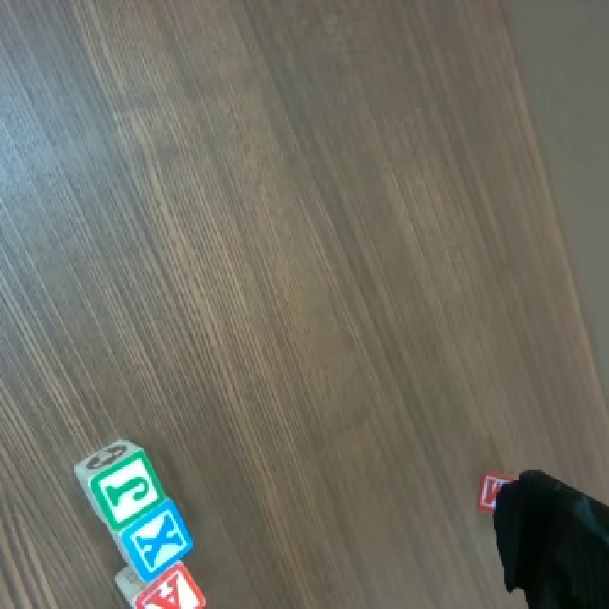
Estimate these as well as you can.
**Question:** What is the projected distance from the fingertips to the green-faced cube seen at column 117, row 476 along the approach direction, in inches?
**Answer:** 5

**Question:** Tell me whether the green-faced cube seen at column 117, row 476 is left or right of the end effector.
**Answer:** left

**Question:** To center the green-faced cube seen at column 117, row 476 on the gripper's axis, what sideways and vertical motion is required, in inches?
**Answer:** 2 to the left, 4 down

